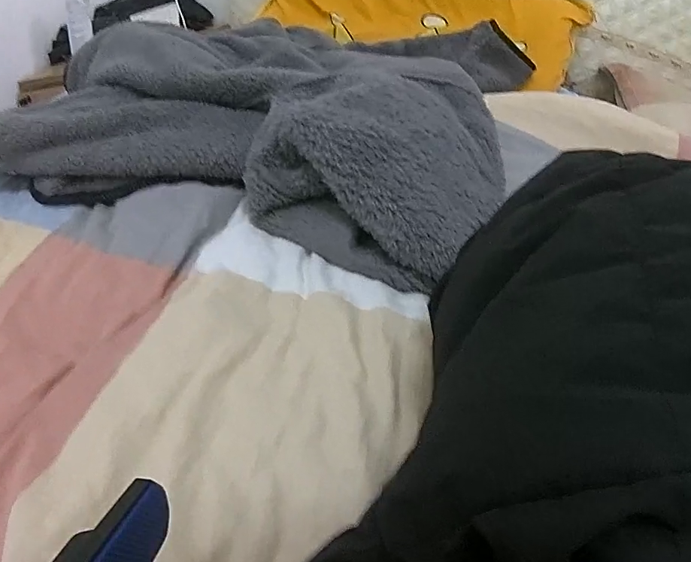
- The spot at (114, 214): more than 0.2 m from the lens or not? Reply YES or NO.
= YES.
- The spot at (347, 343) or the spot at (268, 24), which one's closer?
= spot at (347, 343)
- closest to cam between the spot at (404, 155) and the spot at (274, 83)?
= spot at (404, 155)
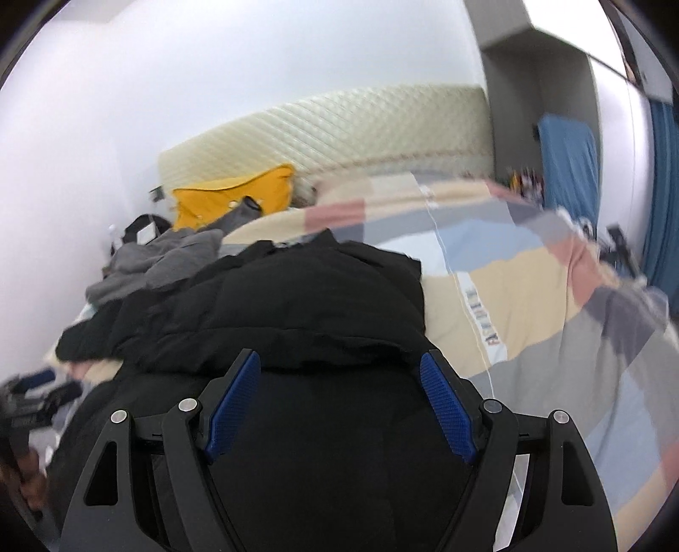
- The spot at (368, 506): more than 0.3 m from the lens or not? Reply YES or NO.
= NO.
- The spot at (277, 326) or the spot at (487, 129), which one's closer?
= spot at (277, 326)
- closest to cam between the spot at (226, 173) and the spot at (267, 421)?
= spot at (267, 421)
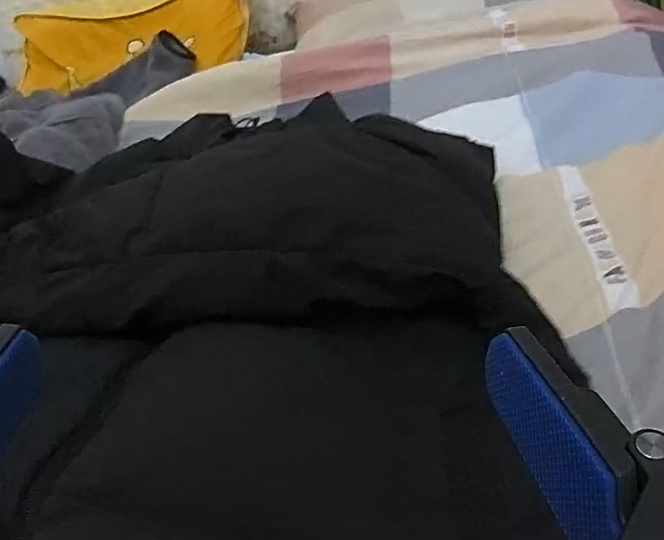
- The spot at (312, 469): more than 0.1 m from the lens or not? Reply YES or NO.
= YES.
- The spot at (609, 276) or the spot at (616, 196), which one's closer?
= spot at (609, 276)
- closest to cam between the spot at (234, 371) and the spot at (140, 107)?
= spot at (234, 371)
